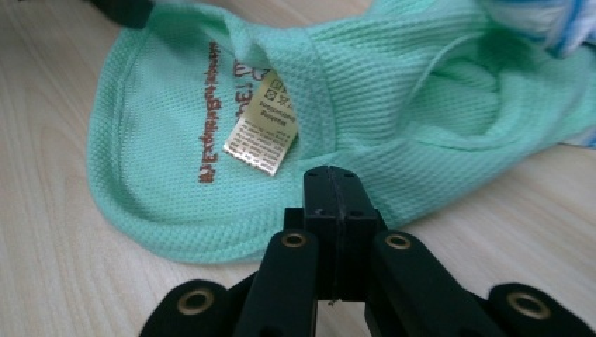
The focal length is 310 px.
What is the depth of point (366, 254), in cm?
7.3
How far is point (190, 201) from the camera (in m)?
0.141
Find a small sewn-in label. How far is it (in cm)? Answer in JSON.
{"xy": [259, 141], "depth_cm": 14.5}
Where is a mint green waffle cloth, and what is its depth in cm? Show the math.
Pixel: (430, 100)
Opposite edges: (88, 135), (584, 126)
Apparent span = sqrt((584 - 88)**2 + (135 - 126)**2) = 496 px
True span ~ 23.4 cm
Depth = focal length * true span / apparent span = 310 * 23.4 / 496 = 14.6 cm
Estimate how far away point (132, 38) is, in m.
0.193
